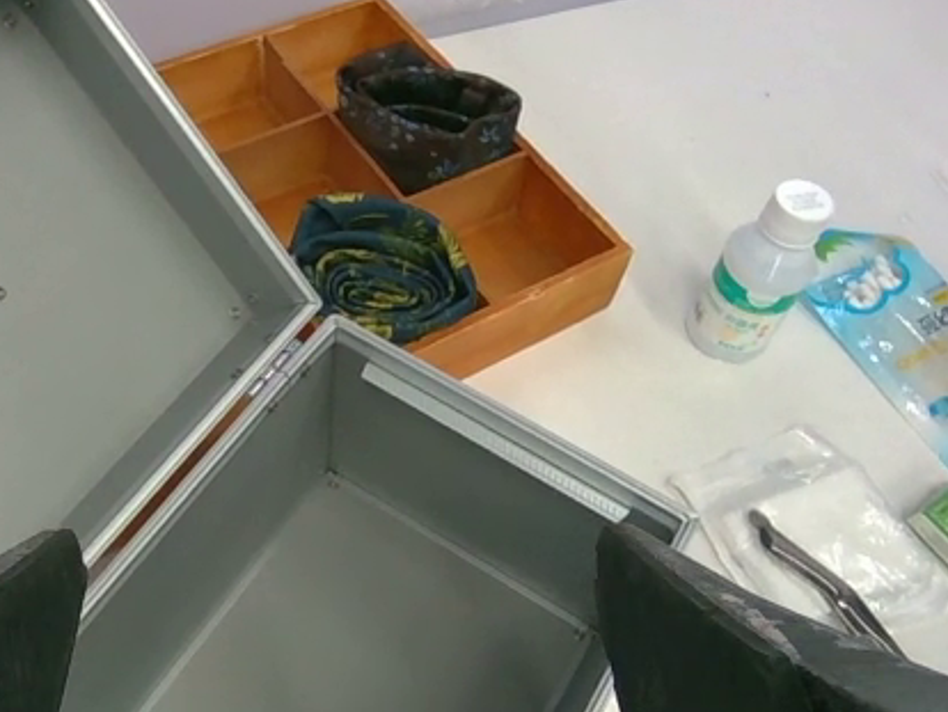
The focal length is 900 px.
Which direction must the blue packet at (880, 296) be moved, horizontally, to be centred in the photograph?
Answer:
left
Quick check: is the white bottle at (770, 262) narrow enough for fingers that open to 1 inch?
Answer:
no
